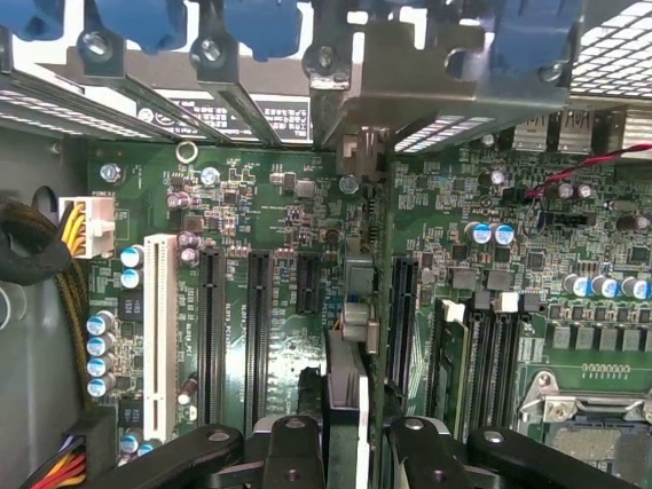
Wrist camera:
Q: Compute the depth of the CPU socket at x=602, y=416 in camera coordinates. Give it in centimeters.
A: 20.2 cm
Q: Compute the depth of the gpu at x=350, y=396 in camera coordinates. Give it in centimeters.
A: 12.2 cm
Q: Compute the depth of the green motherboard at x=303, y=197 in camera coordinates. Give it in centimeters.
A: 19.2 cm
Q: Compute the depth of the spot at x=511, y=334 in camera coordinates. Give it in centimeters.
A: 19.5 cm
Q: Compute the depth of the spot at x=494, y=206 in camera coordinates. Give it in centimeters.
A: 19.3 cm
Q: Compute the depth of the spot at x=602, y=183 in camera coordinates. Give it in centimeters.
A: 19.3 cm
